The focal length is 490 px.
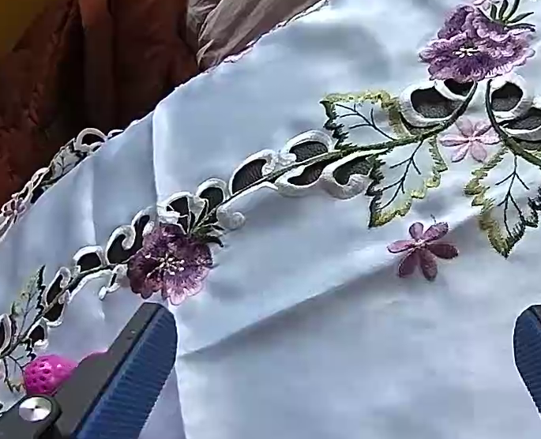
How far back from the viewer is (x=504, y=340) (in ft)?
0.546

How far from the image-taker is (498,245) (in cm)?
18.4

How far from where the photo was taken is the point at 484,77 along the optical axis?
0.228m

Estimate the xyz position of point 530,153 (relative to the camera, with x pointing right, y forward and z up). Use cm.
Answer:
(11.7, 19.5, 2.9)

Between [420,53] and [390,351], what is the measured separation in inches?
6.63

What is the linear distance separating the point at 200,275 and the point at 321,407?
9.9 centimetres

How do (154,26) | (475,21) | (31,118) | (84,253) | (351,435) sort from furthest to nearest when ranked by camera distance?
(31,118) > (154,26) > (84,253) > (475,21) > (351,435)

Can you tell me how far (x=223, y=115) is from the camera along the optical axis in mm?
314

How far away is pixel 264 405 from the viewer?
20.3 centimetres

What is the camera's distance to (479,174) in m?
0.203

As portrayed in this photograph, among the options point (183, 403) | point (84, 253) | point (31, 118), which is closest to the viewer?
point (183, 403)

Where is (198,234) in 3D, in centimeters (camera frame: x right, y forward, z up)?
(-4.1, 27.3, -0.9)

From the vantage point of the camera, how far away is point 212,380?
222 millimetres

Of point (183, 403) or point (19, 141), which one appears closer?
point (183, 403)

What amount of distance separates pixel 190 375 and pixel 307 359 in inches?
2.47

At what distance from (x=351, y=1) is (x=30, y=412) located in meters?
0.314

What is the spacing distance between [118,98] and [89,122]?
48 mm

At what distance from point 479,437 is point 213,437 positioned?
116mm

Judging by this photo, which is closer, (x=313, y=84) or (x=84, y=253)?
(x=313, y=84)

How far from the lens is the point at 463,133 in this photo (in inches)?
8.63

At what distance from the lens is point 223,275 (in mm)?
249

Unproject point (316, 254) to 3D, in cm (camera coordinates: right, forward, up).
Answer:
(2.1, 22.8, -1.7)

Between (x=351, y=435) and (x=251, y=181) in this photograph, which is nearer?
(x=351, y=435)
